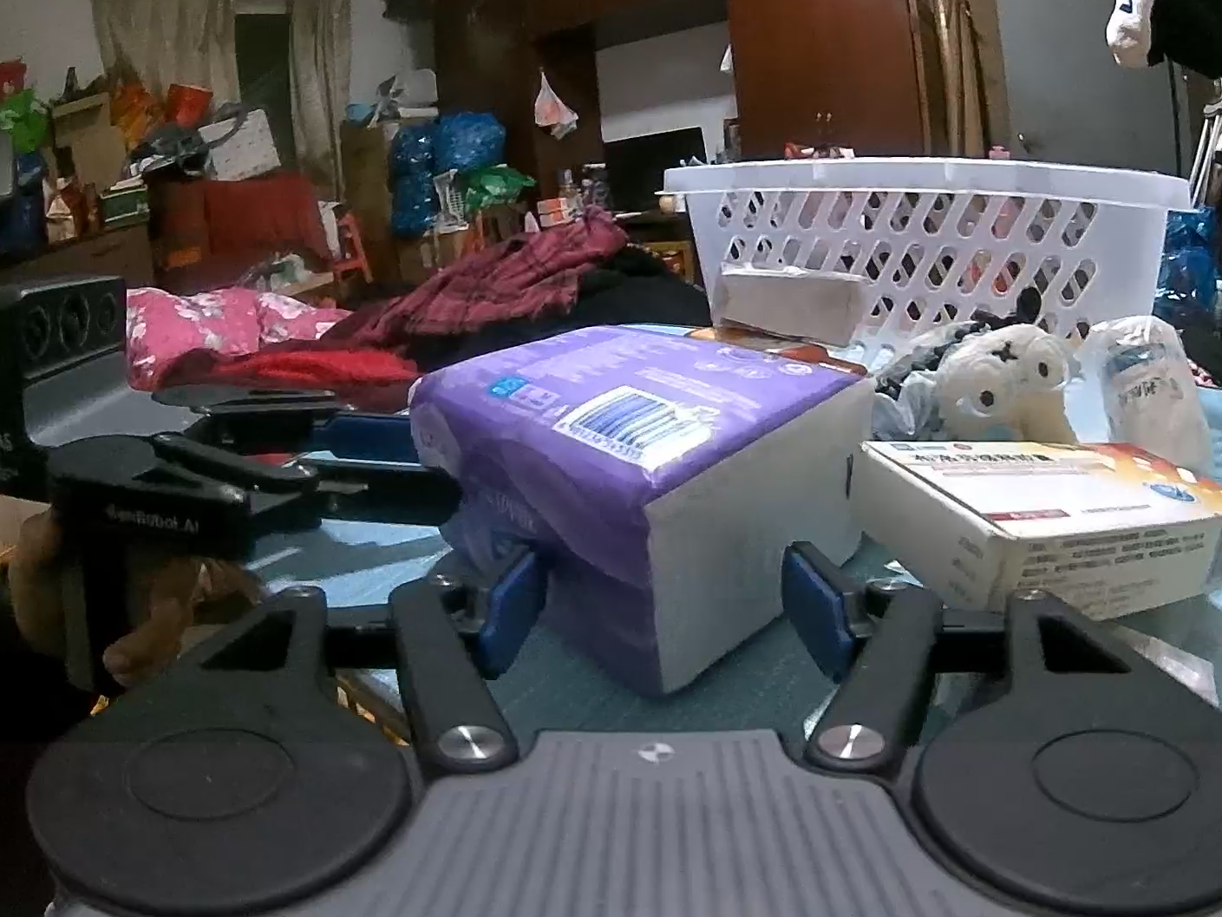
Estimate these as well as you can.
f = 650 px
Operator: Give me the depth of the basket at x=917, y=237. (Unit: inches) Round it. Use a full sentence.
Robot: In camera coordinates, the basket at x=917, y=237 has a depth of 11 inches.
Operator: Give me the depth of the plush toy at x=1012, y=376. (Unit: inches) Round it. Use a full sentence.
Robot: In camera coordinates, the plush toy at x=1012, y=376 has a depth of 7 inches.
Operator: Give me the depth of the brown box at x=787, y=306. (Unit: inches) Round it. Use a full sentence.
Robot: In camera coordinates, the brown box at x=787, y=306 has a depth of 11 inches.
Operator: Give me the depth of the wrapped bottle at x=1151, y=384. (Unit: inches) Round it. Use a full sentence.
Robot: In camera coordinates, the wrapped bottle at x=1151, y=384 has a depth of 8 inches.
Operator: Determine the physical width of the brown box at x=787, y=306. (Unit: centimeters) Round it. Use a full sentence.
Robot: The physical width of the brown box at x=787, y=306 comes out to 3 centimeters.
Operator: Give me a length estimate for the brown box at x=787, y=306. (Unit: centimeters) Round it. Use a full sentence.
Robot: End to end, the brown box at x=787, y=306 spans about 7 centimeters.
